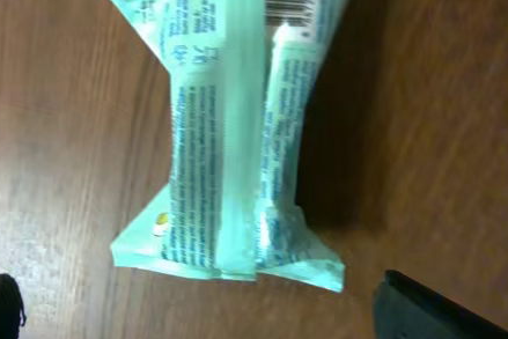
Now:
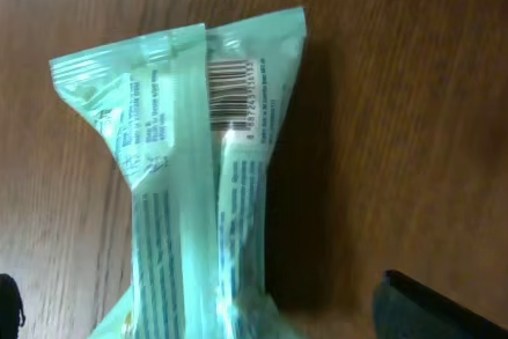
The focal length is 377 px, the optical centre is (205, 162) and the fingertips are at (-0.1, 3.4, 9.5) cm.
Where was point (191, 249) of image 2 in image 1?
[234, 148]
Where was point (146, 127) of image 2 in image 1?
[195, 17]
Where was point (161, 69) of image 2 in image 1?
out of view
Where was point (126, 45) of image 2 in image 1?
out of view
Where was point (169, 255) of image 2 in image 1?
[211, 153]
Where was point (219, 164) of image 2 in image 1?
[269, 63]
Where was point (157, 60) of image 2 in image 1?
out of view
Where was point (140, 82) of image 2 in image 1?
out of view
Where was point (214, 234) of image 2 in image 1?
[259, 135]
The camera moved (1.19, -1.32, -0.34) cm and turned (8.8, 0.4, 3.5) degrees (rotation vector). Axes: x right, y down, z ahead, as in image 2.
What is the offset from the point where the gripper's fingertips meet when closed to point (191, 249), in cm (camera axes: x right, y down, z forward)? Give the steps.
In image 1: (234, 148)
Lens distortion: small
With the camera's turn undone = (234, 148) rotated by (-8.8, -0.4, -3.5) degrees = (232, 204)
Shift in y = 204 − 249 = -45 px
Pixels from centre = 204 − 162 = 42 px
Depth = (focal length × move down − pixels from centre × move ahead) / shift = (377 × (-1.32) − 42 × (-0.34)) / (-45) = (-497.64 − (-14.28)) / (-45) = -483.36 / (-45) = 10.7 cm
Right of the camera = (x − centre x) × depth / focal length = (191 − 205) × 10.7 / 377 = -0.4 cm
Down from the camera = (y − centre y) × depth / focal length = (249 − 162) × 10.7 / 377 = 2.5 cm
From the fingertips = (right, down, depth) − fingertips = (-0.4, 2.5, 10.7) − (-0.1, 3.4, 9.5) = (-0.3, -0.9, 1.2) cm
Between the fingers? no
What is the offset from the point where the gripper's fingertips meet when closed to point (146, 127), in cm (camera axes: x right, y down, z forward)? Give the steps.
In image 1: (195, 17)
Lens distortion: small
With the camera's turn undone = (195, 17) rotated by (-8.8, -0.4, -3.5) degrees = (186, 81)
Shift in y = 81 − 127 = -46 px
Pixels from centre = 81 − 162 = -81 px
Depth = (focal length × move down − pixels from centre × move ahead) / shift = (377 × (-1.32) − (-81) × (-0.34)) / (-46) = (-497.64 − 27.54) / (-46) = -525.18 / (-46) = 11.4 cm
Right of the camera = (x − centre x) × depth / focal length = (146 − 205) × 11.4 / 377 = -1.8 cm
Down from the camera = (y − centre y) × depth / focal length = (127 − 162) × 11.4 / 377 = -1.1 cm
From the fingertips = (right, down, depth) − fingertips = (-1.8, -1.1, 11.4) − (-0.1, 3.4, 9.5) = (-1.7, -4.5, 1.9) cm
Between the fingers? no
